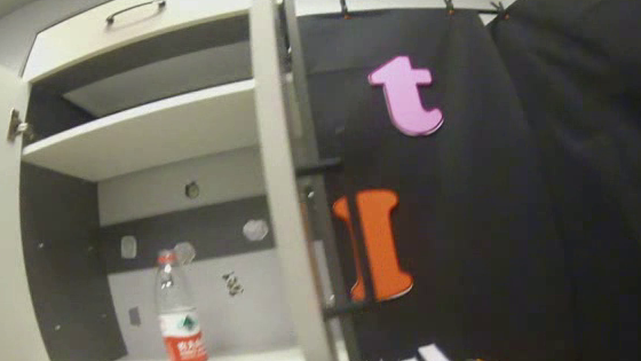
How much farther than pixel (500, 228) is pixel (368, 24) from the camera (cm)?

20.8 cm

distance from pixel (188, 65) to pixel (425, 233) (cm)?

75.4 cm

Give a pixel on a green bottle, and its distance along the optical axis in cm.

can't see any green bottle

